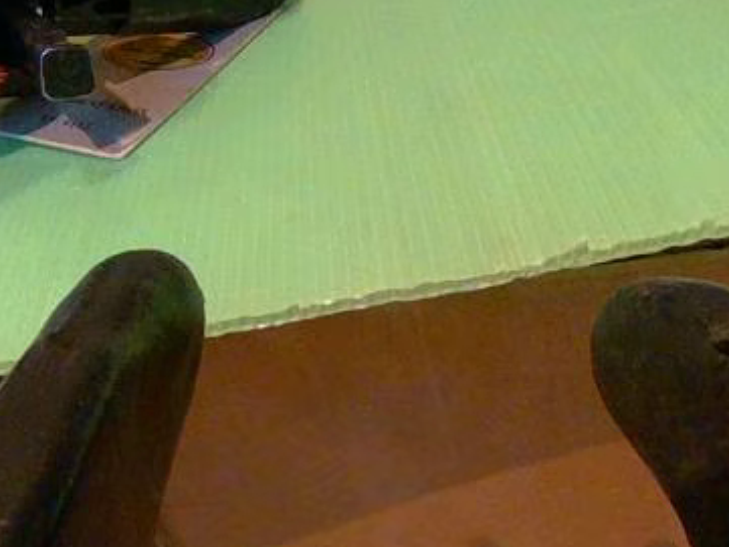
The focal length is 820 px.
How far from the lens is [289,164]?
0.187 metres

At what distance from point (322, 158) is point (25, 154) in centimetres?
8.6

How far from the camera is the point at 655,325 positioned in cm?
9.1

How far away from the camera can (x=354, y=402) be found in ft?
0.846

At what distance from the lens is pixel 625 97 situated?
0.177 m

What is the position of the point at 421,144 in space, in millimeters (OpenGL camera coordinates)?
(12, 29, -182)

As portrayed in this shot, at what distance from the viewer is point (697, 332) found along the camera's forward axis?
0.276 feet

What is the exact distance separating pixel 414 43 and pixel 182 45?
72 millimetres

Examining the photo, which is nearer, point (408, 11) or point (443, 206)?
point (443, 206)

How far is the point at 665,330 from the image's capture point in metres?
0.089

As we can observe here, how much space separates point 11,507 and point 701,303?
0.069m

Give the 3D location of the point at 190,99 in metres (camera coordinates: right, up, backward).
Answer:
(-0.047, 0.047, -0.218)

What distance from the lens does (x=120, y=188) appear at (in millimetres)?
194

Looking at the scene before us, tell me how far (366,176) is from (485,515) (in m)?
0.166

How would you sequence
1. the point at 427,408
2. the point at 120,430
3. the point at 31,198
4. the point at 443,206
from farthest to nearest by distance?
1. the point at 427,408
2. the point at 31,198
3. the point at 443,206
4. the point at 120,430

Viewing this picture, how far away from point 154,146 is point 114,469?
0.147m

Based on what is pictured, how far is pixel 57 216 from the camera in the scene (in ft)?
0.627

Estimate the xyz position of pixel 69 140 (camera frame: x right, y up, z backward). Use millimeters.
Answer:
(-78, 35, -214)

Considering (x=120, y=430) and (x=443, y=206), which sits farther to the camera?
(x=443, y=206)

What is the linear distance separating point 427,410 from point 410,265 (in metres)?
0.110

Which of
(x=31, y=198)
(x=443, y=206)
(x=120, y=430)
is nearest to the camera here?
(x=120, y=430)

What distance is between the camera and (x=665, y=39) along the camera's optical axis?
190 mm

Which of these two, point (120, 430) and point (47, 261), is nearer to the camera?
point (120, 430)
